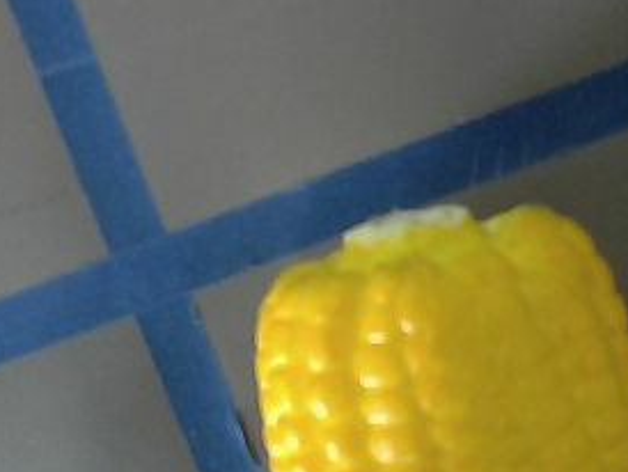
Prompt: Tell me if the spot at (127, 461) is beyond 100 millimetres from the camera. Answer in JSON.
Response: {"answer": true}

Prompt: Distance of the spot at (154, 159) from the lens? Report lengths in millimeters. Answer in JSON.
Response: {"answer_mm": 172}

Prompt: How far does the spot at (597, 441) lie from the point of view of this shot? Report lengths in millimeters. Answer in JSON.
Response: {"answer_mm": 126}

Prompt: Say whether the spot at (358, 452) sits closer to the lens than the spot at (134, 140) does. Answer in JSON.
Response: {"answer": true}

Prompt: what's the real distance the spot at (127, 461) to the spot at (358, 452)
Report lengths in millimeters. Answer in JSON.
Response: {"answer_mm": 63}

